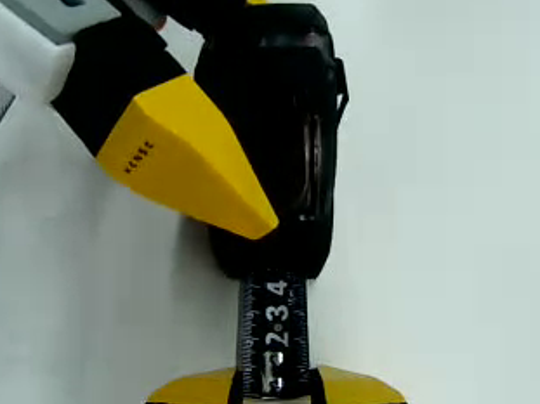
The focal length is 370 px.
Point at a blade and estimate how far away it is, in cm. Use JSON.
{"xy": [276, 321], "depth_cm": 11.9}
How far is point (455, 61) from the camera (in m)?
0.22
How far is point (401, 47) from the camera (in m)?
0.23
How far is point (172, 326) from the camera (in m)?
0.14
